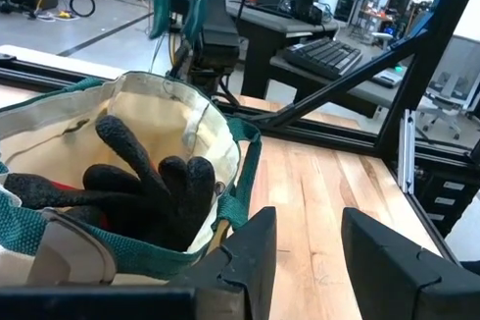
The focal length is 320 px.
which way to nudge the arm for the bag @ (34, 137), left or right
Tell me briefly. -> Looks like left.
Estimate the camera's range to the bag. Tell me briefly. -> 17.6 centimetres or so.
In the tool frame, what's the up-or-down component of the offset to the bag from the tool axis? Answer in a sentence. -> It's 0.9 centimetres up.
